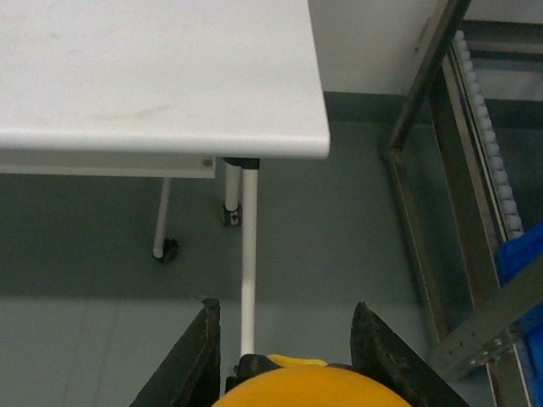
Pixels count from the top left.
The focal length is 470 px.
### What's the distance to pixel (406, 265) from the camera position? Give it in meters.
1.192 m

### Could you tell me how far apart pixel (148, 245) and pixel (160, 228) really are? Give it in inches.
4.0 in

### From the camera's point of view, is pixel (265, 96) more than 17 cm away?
Yes

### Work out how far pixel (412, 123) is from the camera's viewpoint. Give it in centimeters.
125.2 cm

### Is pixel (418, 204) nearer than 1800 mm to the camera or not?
Yes

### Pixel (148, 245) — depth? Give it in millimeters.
1148 mm

